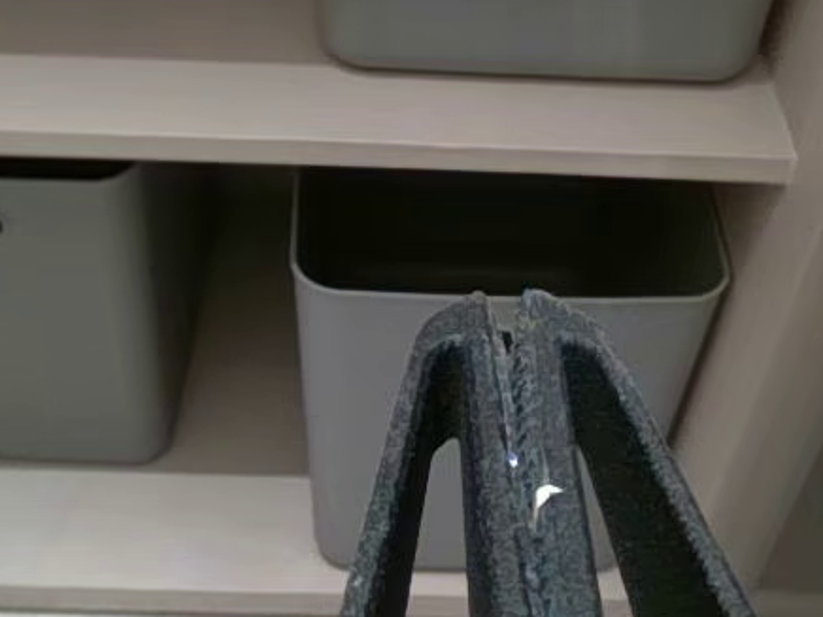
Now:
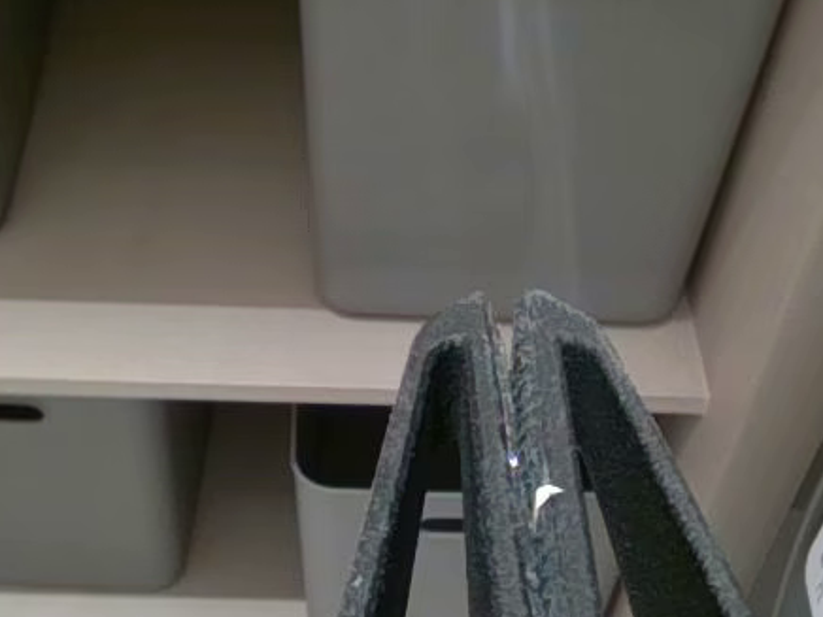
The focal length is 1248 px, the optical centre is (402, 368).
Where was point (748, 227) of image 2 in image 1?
out of view
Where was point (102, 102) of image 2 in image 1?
out of view
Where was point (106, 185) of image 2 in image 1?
out of view
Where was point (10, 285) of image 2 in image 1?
out of view
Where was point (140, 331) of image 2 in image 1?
[109, 86]
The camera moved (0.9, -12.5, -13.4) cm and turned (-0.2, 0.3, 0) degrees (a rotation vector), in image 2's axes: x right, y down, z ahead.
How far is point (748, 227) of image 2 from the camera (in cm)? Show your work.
Same point in image 1: out of view, so can't triangulate
Depth ≈ 69.1 cm
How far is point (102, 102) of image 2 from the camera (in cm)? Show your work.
Same point in image 1: out of view, so can't triangulate
Depth ≈ 92.5 cm
